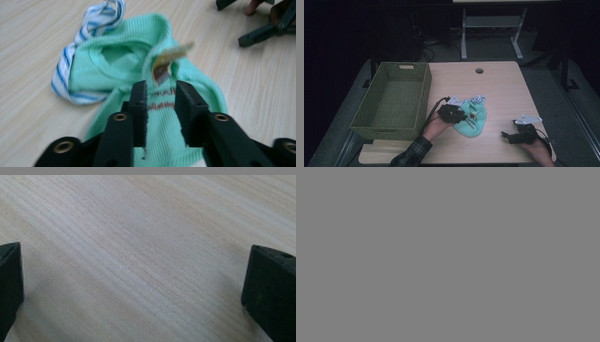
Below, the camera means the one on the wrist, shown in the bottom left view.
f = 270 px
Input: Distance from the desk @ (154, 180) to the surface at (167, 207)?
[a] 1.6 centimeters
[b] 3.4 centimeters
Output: [a]
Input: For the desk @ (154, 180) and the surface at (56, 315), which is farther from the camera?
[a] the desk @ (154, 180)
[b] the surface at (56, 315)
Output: [a]
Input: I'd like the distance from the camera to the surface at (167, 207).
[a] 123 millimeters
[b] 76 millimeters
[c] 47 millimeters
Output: [a]
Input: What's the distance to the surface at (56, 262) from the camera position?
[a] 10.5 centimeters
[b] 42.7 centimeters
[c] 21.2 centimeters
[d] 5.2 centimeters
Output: [a]
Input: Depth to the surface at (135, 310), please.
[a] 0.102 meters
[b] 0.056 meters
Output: [a]
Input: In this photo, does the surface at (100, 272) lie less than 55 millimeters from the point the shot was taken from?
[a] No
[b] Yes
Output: [a]
